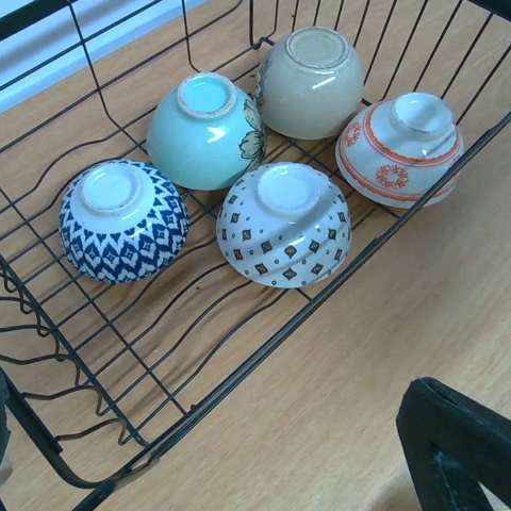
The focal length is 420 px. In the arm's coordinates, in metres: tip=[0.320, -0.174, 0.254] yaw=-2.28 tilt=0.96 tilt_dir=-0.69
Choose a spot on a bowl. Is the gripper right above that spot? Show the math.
Bowl: pixel (124, 220)
Spot straight below the gripper: (209, 457)
Offset right in the image ≈ -0.068 m
Offset up in the image ≈ 0.160 m
Image right, in the arm's axes = (cos(yaw), sin(yaw)) = (cos(-2.28), sin(-2.28)) = (-0.651, -0.759)
Image up, in the arm's axes = (-sin(yaw), cos(yaw)) = (0.759, -0.651)
Move = offset right * image right + offset up * image up = -0.068 * (-0.651, -0.759) + 0.160 * (0.759, -0.651) = (0.166, -0.053) m
New position = tip + move = (0.320, -0.174) + (0.166, -0.053) = (0.486, -0.227) m
Distance to move = sqrt(0.166^2 + (-0.053)^2) = 0.174 m
Lined up (within 0.02 m)? 0.174 >= 0.02, so no
